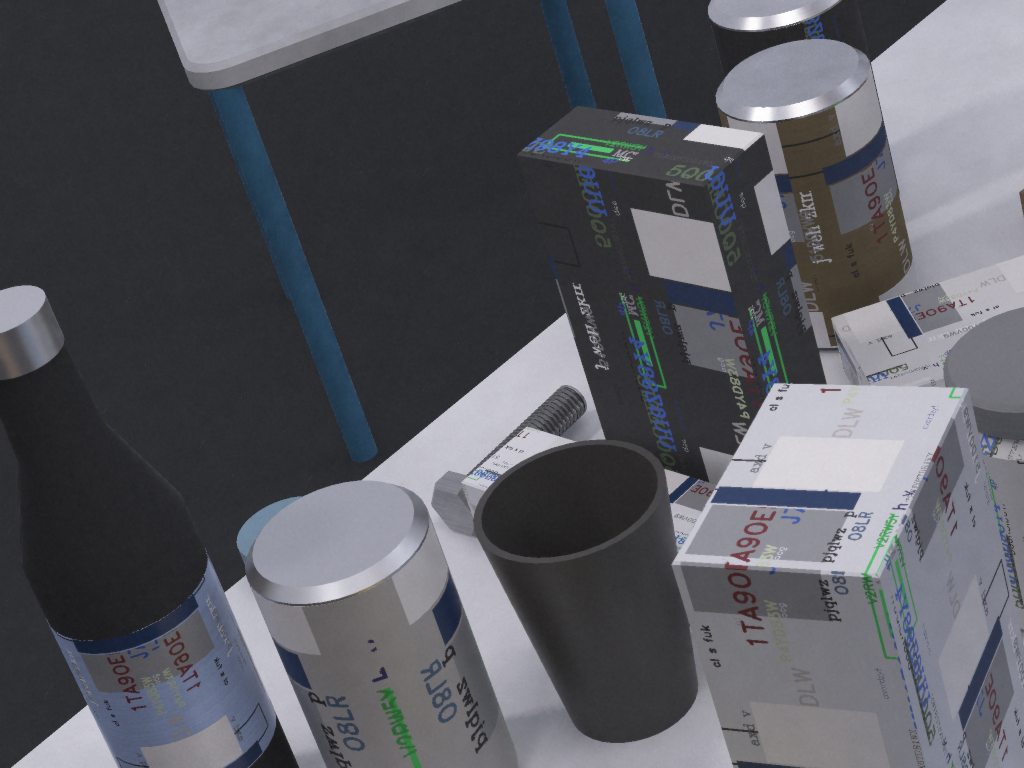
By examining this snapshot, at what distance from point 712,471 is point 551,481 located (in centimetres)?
8.8

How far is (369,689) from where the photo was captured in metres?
0.840

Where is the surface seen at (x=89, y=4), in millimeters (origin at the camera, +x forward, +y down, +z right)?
(3802, -584, -650)

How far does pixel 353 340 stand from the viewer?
2720 millimetres

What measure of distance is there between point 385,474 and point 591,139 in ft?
0.760

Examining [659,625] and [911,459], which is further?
[659,625]

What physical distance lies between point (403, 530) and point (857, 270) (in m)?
0.300

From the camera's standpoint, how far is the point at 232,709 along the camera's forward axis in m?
0.874

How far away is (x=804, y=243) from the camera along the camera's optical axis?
104.4cm

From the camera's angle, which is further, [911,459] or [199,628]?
[199,628]

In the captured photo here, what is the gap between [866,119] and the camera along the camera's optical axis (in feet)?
3.363

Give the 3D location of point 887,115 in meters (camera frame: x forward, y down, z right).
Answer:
(1.240, -0.135, 0.188)

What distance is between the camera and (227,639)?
87.0 cm

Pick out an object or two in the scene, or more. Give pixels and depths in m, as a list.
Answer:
- box [672, 278]: 0.913 m

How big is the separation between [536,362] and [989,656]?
0.404m

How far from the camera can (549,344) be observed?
1.147 m

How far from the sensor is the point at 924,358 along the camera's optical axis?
1001mm

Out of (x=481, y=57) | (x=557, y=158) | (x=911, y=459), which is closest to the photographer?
(x=911, y=459)
